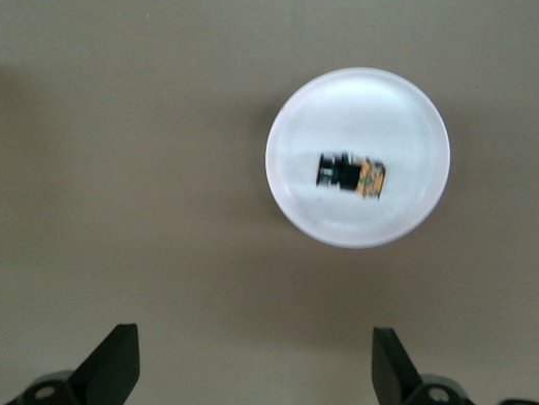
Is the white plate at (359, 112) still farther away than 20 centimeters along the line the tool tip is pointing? Yes
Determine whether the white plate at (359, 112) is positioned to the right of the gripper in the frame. Yes
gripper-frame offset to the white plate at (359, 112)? 8.8 centimeters right, 11.1 centimeters up, 25.2 centimeters forward
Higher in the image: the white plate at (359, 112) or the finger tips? The white plate at (359, 112)
